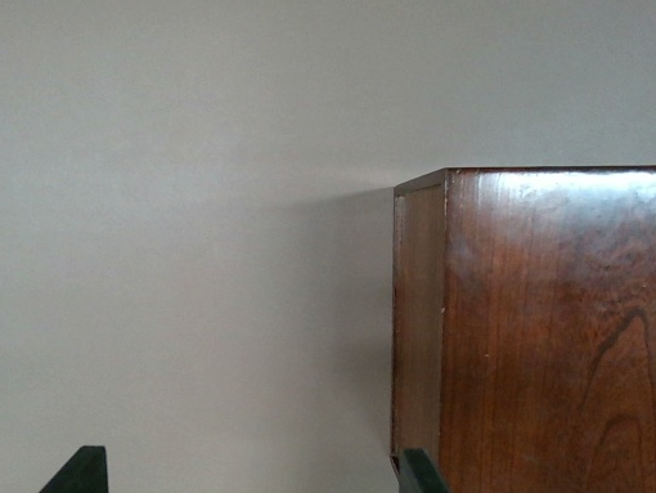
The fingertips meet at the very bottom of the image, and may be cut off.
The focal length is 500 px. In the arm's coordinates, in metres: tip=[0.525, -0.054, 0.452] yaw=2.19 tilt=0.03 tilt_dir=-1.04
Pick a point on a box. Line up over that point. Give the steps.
Box: pixel (562, 359)
Where the gripper would land: (287, 305)
Error right in the picture ≈ 0.230 m
Error up in the picture ≈ -0.022 m
Picture right, in the arm's axes = (cos(yaw), sin(yaw)) = (cos(2.19), sin(2.19)) = (-0.580, 0.814)
Picture up, in the arm's axes = (-sin(yaw), cos(yaw)) = (-0.814, -0.580)
Move = error right × picture right + error up × picture up = 0.230 × (-0.580, 0.814) + (-0.022) × (-0.814, -0.580) = (-0.115, 0.200) m
New position = tip + move = (0.525, -0.054) + (-0.115, 0.200) = (0.410, 0.146) m
Distance to move = √((-0.115)² + 0.200²) = 0.231 m
Lined up before moving (within 0.02 m)? 0.231 ≥ 0.02, so no
